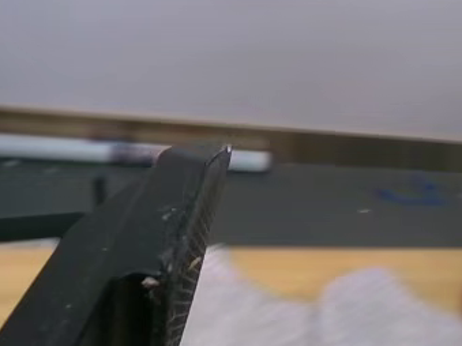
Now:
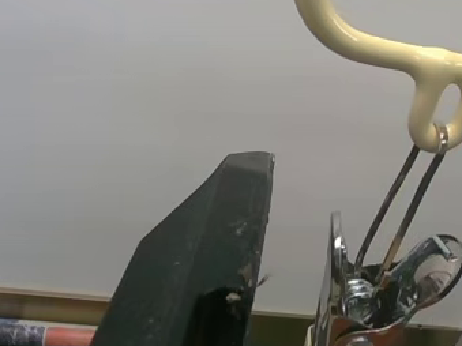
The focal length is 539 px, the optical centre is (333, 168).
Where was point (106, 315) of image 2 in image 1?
on the gripper
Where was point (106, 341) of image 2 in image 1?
on the gripper
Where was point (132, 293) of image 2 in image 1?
on the gripper
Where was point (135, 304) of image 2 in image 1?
on the gripper
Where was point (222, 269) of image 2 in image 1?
on the gripper
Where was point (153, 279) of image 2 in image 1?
on the gripper
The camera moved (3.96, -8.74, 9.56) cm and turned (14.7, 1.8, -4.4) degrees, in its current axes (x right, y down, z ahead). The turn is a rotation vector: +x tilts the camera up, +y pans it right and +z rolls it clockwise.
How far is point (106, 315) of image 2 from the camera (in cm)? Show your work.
Match in image 1: it moves with the camera, so can't triangulate
Estimated depth ≈ 6.6 cm
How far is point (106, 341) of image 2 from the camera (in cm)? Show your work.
Match in image 1: it moves with the camera, so can't triangulate
Estimated depth ≈ 6.2 cm
